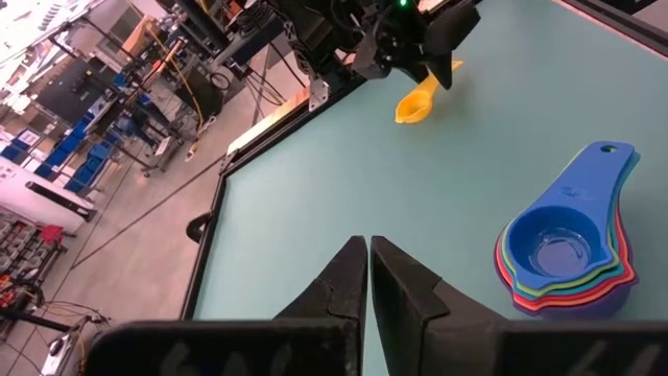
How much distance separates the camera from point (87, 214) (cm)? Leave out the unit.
504.3
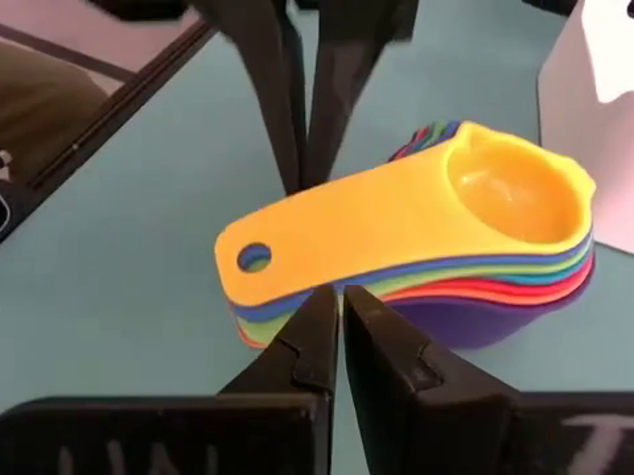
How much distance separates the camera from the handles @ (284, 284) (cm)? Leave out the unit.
12.9
